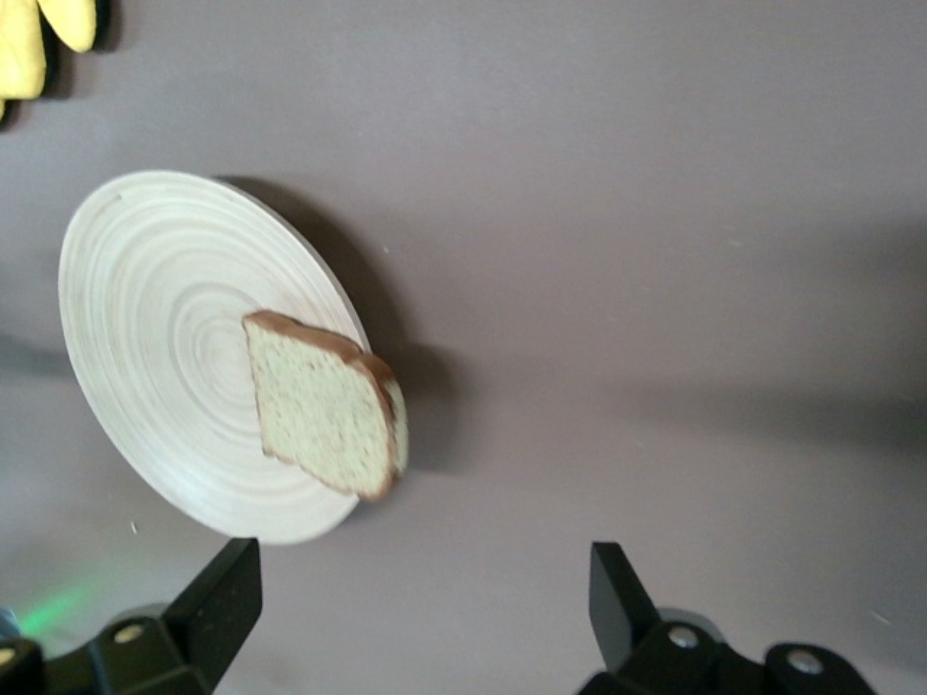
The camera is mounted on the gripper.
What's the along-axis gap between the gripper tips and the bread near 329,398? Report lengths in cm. 21.2 centimeters.
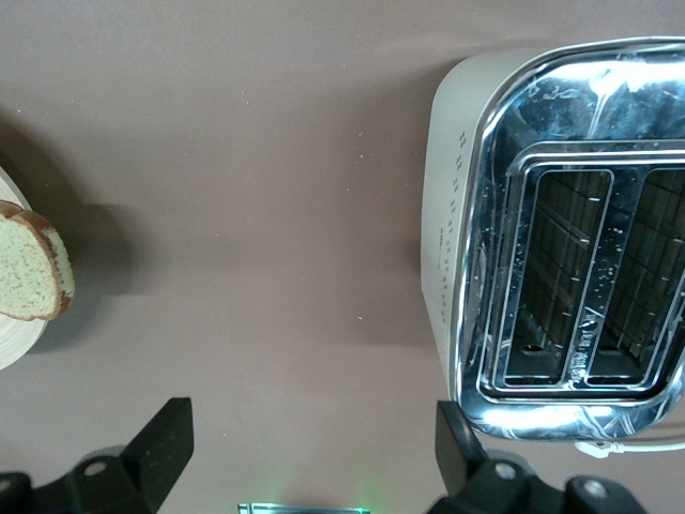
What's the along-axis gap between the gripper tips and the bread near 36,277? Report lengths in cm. 22.9 centimeters.
